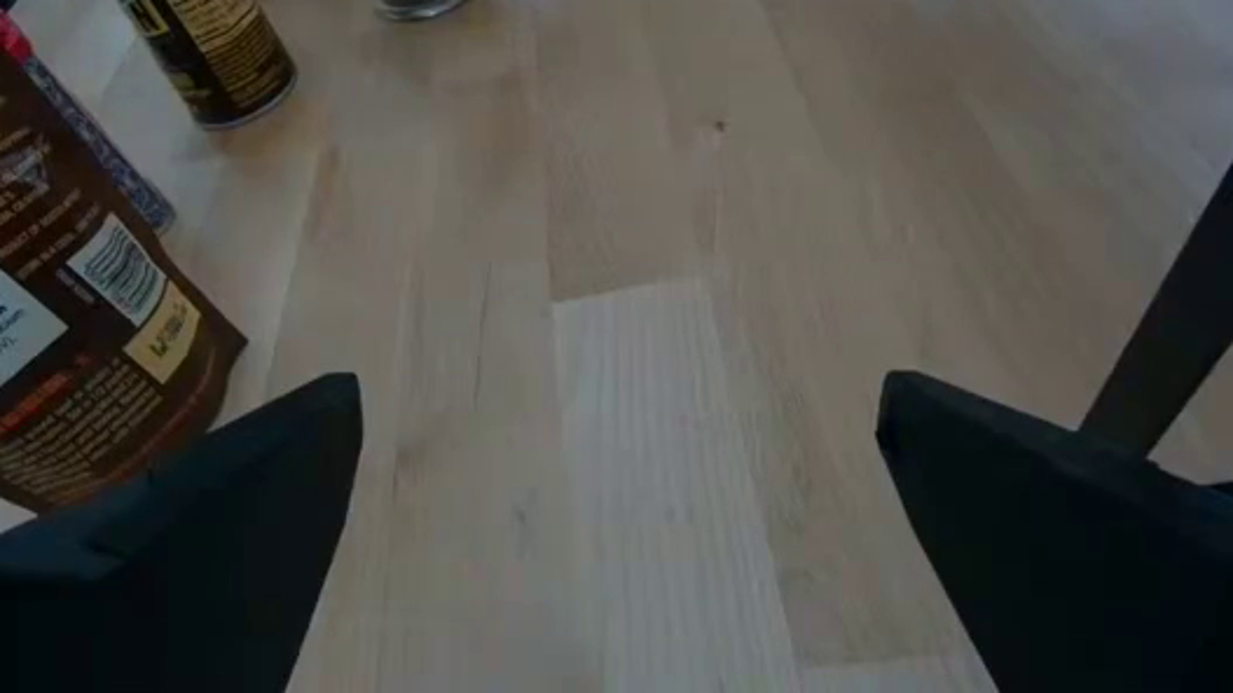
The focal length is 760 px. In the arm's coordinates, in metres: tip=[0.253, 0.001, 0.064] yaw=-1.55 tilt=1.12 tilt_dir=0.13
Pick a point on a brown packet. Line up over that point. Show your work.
Brown packet: pixel (15, 340)
Where the gripper would land: (673, 587)
Gap right in the picture ~ -0.138 m
Gap up in the picture ~ 0.044 m
Picture right, in the arm's axes = (cos(yaw), sin(yaw)) = (cos(-1.55), sin(-1.55)) = (0.021, -1.000)
Picture up, in the arm's axes = (-sin(yaw), cos(yaw)) = (1.000, 0.021)
Move = gap right * picture right + gap up * picture up = -0.138 * (0.021, -1.000) + 0.044 * (1.000, 0.021) = (0.041, 0.139) m
Goal = tip + move = (0.253, 0.001) + (0.041, 0.139) = (0.294, 0.140) m
Length of the move = sqrt(0.041**2 + 0.139**2) = 0.145 m
Lined up already (within 0.02 m)? 0.145 >= 0.02, so no
